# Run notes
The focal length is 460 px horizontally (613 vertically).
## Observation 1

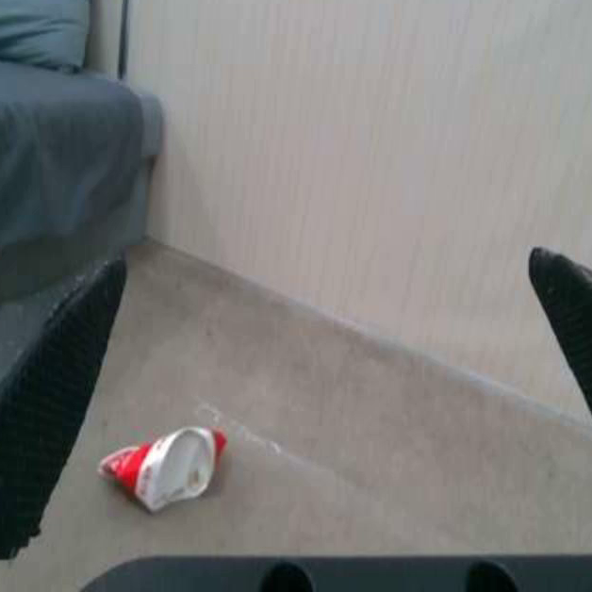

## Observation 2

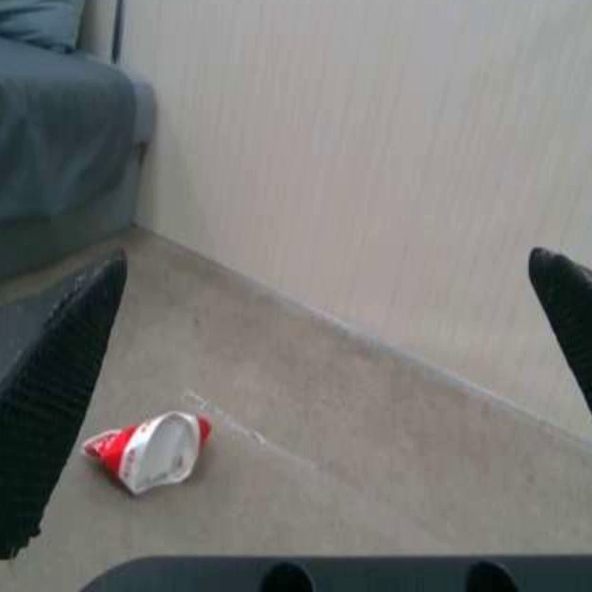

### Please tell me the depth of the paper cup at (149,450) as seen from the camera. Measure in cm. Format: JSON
{"answer_cm": 55.2}

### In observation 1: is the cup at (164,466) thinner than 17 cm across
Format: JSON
{"answer": true}

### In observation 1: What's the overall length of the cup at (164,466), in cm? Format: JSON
{"answer_cm": 13.4}

